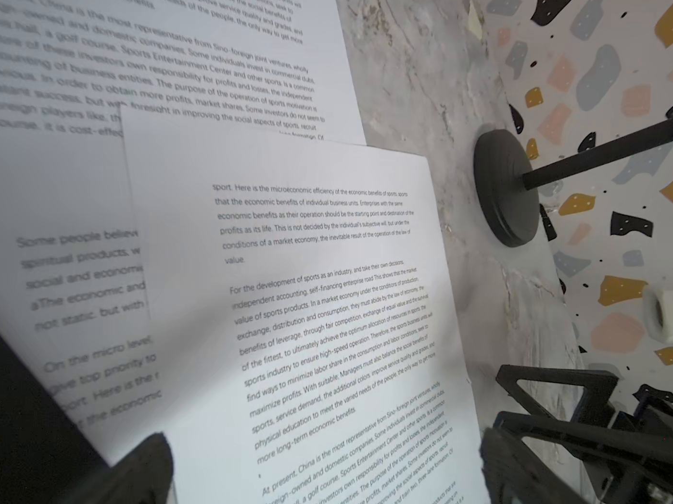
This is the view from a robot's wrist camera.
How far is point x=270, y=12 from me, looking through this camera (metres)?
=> It's roughly 0.183 m from the lens.
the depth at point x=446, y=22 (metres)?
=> Its depth is about 0.328 m.
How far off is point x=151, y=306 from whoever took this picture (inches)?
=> 4.7 in from the camera.
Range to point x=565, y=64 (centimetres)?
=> The camera is 40.6 cm from point x=565, y=64.
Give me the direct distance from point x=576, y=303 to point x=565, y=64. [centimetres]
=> Somewhere around 29.7 cm.
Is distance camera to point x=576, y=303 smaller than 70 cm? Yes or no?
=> yes
